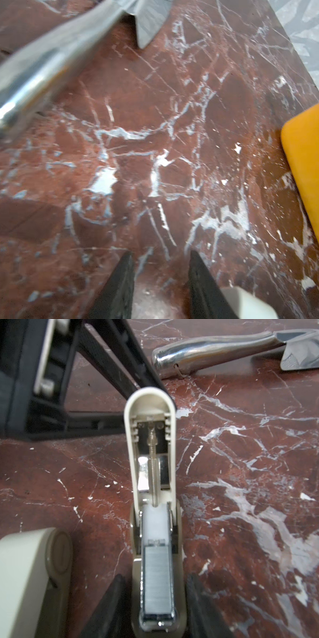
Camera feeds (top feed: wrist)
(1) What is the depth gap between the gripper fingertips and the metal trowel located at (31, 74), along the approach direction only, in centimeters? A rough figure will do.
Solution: 4 centimeters
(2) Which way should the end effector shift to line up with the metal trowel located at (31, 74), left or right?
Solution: Left
